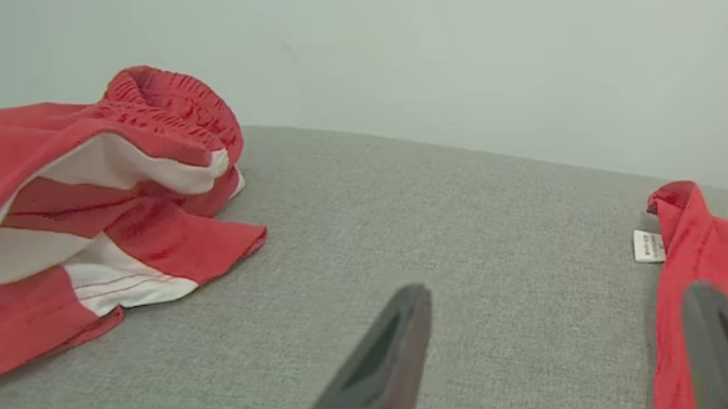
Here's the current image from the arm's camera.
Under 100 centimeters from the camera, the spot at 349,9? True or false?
True.
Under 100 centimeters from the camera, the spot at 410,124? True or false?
True.
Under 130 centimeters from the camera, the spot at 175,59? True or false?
True.
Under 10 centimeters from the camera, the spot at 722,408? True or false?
True.
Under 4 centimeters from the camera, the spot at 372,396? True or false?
False.
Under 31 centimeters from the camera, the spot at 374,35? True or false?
False.
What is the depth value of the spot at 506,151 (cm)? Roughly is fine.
64 centimeters.
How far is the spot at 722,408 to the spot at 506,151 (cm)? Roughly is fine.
59 centimeters.
